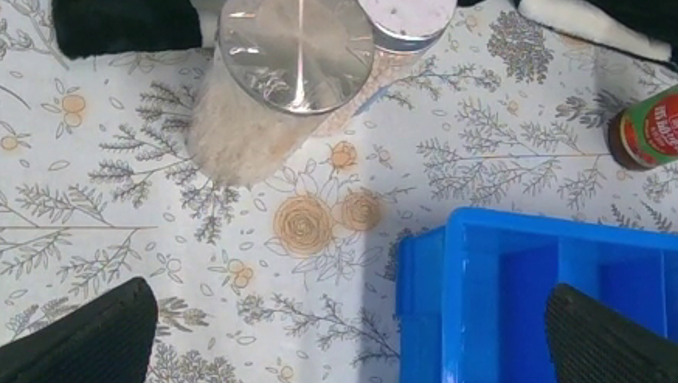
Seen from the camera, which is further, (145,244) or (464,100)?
(464,100)

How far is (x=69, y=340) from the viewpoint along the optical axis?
0.106m

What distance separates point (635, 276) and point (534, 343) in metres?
0.094

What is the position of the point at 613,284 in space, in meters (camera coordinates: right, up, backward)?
(0.199, -0.068, -0.474)

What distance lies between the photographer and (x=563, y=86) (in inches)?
20.62

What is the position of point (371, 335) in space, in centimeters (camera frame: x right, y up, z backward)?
(2.1, -9.3, -42.9)

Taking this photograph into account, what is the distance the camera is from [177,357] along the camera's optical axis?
38.9 centimetres

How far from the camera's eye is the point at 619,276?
468 mm

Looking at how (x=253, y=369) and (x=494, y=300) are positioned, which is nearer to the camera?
(x=253, y=369)

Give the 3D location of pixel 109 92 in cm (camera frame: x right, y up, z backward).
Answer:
(-13.9, 6.0, -41.1)

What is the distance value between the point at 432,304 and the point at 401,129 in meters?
0.138

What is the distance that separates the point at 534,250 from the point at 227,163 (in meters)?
0.205

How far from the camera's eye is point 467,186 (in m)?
0.476

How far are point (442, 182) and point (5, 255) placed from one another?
279 mm

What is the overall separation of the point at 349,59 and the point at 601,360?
20.3 centimetres

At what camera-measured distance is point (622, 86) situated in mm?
544

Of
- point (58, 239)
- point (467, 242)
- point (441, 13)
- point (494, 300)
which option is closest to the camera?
point (441, 13)

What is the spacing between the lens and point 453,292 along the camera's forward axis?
1.183 feet

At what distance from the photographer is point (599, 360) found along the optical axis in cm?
11.4

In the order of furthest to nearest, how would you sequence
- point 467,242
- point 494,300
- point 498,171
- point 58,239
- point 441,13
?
point 498,171 > point 494,300 > point 467,242 > point 58,239 > point 441,13

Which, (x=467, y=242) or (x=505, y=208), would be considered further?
(x=505, y=208)

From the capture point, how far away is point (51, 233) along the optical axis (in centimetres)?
38.3

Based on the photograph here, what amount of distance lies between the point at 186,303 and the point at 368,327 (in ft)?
0.380
